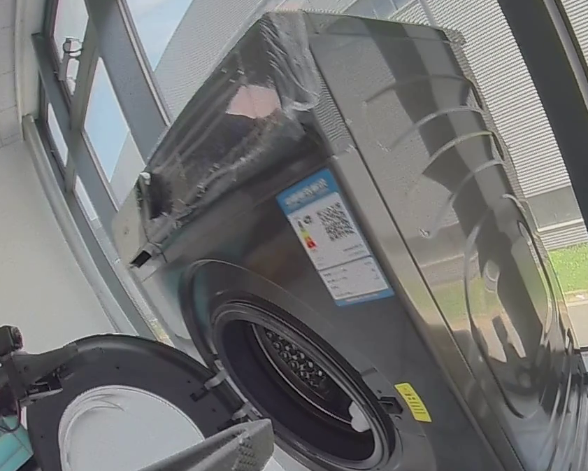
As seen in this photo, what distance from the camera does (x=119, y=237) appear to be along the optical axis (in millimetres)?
699

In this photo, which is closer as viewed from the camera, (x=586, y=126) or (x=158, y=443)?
(x=586, y=126)

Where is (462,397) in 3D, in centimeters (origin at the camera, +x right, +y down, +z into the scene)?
(14.4, 15.2, 29.0)

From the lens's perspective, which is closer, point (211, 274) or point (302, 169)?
point (302, 169)

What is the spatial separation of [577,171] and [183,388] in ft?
2.546

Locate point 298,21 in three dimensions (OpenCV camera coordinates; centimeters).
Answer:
(-0.7, -16.7, 27.1)

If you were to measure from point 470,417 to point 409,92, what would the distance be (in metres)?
0.331

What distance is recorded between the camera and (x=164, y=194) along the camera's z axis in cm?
47.3

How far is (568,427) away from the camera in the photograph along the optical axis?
42.3 cm

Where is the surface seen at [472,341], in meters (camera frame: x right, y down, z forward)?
(0.166, 0.106, 0.313)

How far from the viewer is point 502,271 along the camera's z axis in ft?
1.256

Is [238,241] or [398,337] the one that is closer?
[398,337]

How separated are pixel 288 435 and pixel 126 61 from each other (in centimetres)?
169.5

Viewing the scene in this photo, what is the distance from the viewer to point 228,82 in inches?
12.17

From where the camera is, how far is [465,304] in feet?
1.056

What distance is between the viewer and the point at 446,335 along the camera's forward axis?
0.294 m

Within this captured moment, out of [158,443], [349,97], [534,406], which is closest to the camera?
[349,97]

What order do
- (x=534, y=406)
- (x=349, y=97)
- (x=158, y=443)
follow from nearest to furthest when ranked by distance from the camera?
(x=349, y=97) < (x=534, y=406) < (x=158, y=443)

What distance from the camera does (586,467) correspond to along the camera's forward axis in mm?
447

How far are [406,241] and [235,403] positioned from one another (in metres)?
0.544

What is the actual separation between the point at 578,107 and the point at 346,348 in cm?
47.3

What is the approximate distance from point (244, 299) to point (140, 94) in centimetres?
151.5

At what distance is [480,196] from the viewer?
0.390m
